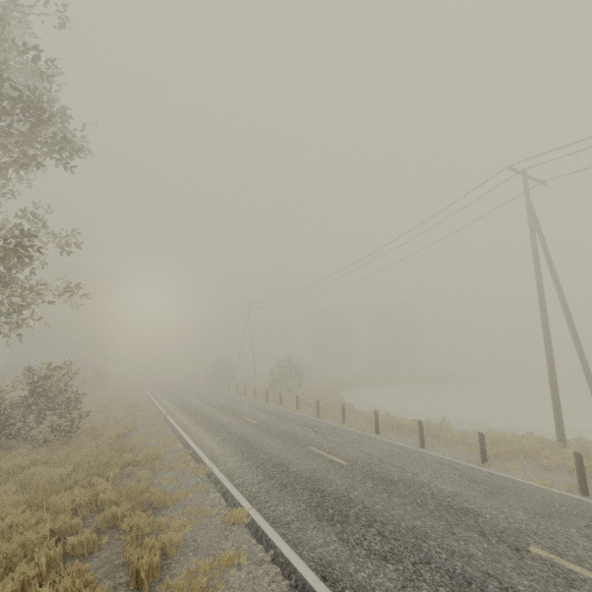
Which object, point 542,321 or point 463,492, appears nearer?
point 463,492

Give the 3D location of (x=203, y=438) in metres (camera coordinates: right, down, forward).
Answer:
(-4.07, 6.22, 13.78)

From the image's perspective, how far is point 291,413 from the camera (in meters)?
19.7

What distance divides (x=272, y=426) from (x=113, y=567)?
10365 mm

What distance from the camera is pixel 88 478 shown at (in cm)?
897

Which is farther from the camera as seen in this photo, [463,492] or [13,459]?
[13,459]

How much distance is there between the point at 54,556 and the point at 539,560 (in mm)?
8287

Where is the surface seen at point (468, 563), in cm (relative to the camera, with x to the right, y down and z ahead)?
(282, 438, 523)

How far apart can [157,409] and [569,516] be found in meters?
22.3

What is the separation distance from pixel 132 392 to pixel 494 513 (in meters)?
32.8

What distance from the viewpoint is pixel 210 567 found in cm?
553

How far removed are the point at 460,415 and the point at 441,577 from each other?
1934cm

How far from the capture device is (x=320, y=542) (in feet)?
19.6

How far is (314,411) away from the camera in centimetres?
2123

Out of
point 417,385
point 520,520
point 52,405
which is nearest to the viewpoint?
point 520,520

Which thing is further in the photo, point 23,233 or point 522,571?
point 23,233

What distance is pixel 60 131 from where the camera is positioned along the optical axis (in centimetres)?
901

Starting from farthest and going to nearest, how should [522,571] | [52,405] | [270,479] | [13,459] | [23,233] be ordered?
[52,405]
[13,459]
[270,479]
[23,233]
[522,571]

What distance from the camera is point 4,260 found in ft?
24.9

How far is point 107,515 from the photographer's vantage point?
22.3ft

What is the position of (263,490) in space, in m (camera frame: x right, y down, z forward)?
(-0.87, 5.11, 8.32)
